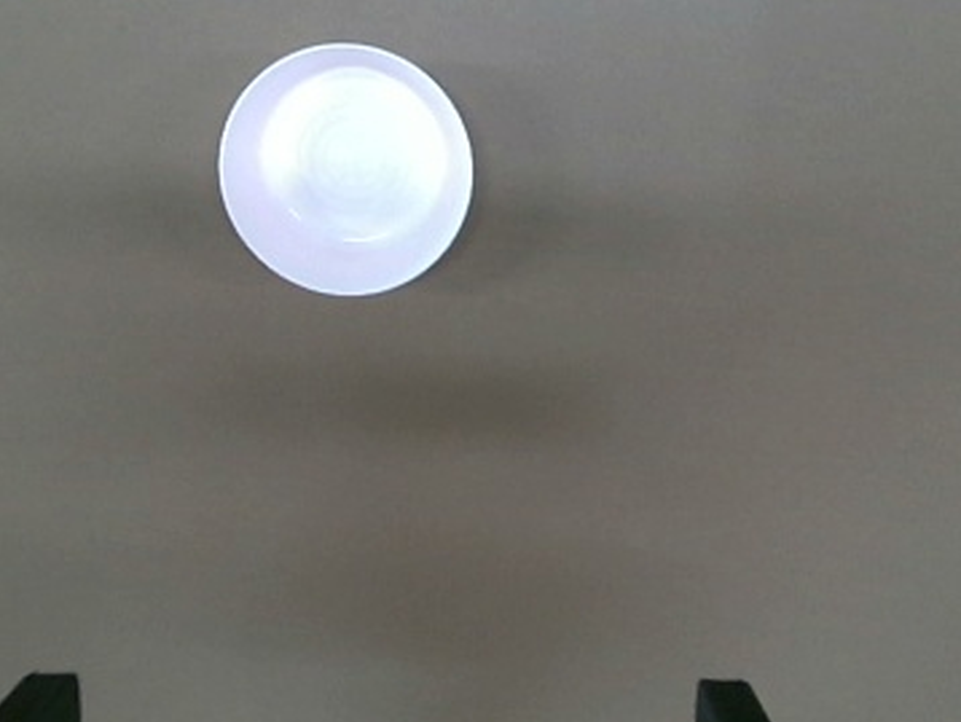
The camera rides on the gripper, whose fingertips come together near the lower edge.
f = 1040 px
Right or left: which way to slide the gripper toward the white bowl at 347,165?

Left

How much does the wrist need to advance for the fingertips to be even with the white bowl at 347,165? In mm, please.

About 381 millimetres

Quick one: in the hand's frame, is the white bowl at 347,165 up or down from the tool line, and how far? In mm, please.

Up: 101 millimetres

